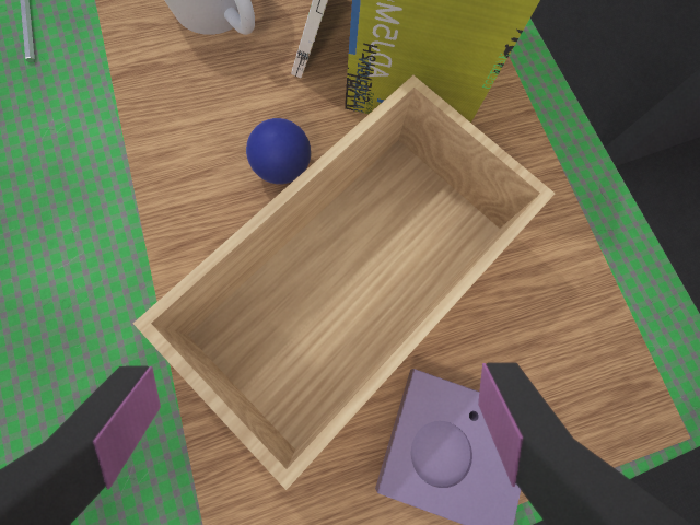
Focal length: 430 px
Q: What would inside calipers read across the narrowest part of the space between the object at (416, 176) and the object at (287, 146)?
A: about 0.7in
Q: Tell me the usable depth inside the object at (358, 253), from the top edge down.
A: about 2.3in
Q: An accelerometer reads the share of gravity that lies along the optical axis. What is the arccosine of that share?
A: about 16 degrees
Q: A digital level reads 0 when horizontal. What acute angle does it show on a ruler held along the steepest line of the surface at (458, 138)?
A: about 90 degrees
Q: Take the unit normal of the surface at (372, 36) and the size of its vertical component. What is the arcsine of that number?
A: about 0 degrees
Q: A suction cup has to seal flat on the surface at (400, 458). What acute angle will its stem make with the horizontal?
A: about 90 degrees
